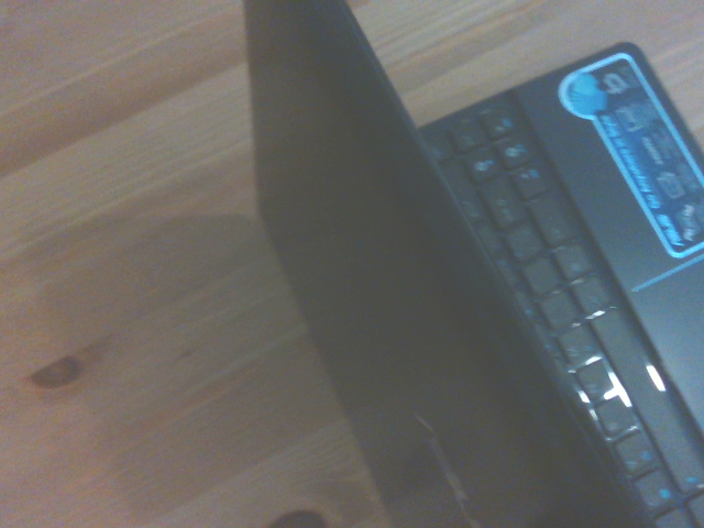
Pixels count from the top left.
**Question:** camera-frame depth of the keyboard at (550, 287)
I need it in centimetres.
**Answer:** That's 33.5 centimetres.

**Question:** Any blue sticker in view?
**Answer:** yes

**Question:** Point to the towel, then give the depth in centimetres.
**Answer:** I can't see the towel here.

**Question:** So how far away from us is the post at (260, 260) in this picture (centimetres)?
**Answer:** The camera can't see the post from here.

